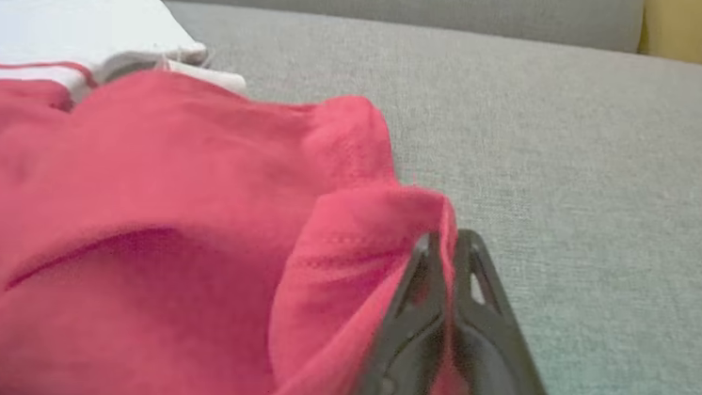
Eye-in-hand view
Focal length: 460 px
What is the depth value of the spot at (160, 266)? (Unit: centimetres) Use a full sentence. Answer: The spot at (160, 266) appears at a camera distance of 11.5 cm.
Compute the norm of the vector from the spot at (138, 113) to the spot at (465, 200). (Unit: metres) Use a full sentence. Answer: In the real scene, the spot at (138, 113) and the spot at (465, 200) are separated by 0.109 m, point to point.
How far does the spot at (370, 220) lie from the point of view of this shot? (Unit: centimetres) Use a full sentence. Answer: The camera sees the spot at (370, 220) at a depth of 11.1 cm.
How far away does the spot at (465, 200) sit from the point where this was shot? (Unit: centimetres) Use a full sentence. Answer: Measured from the camera, the spot at (465, 200) is 17.4 cm away.
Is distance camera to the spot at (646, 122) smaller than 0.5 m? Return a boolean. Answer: true
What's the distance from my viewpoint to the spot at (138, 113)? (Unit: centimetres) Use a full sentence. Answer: The depth of the spot at (138, 113) is 13.5 cm.
